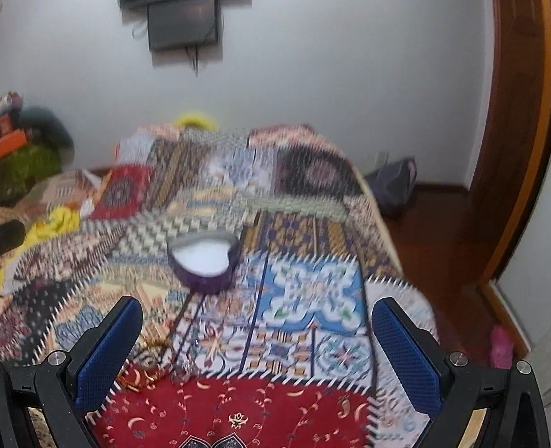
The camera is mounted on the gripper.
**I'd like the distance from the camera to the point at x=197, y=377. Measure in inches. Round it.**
~8 inches

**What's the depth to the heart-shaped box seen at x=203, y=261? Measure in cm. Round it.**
~35 centimetres

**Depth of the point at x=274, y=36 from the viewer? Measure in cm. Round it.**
~125 centimetres

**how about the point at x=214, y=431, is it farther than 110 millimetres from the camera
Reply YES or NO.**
YES

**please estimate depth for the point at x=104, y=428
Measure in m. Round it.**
~0.15 metres

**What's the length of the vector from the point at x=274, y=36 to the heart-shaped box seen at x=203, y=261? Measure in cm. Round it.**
~142 centimetres

